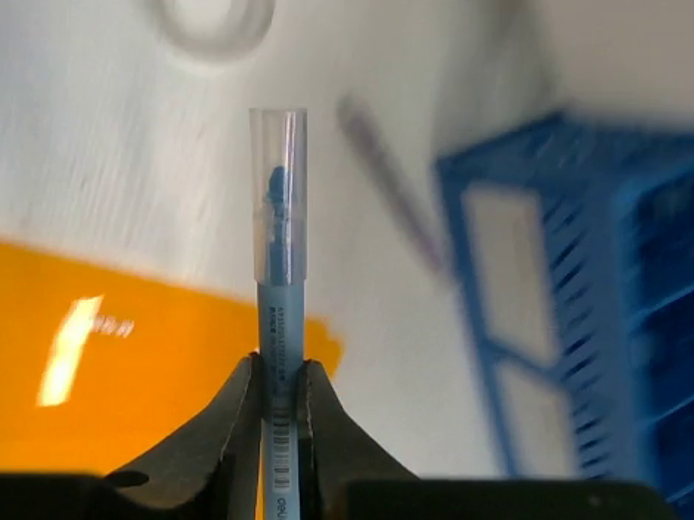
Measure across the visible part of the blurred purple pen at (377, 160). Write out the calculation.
Actual size ≈ 11.3 cm
Edges: (342, 97), (439, 271)
Apparent size = sqrt((439 - 342)^2 + (271 - 97)^2) = 199 px
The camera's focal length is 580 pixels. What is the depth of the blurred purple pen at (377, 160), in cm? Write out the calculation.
Distance from the camera = focal length * actual size / apparent size = 580 * 11.3 / 199 = 32.9 cm
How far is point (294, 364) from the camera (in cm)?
14.3
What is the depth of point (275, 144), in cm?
12.8
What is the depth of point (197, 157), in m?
0.274
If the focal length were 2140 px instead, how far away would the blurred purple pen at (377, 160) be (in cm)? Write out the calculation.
Distance from the camera = focal length * actual size / apparent size = 2140 * 11.3 / 199 = 121.5 cm
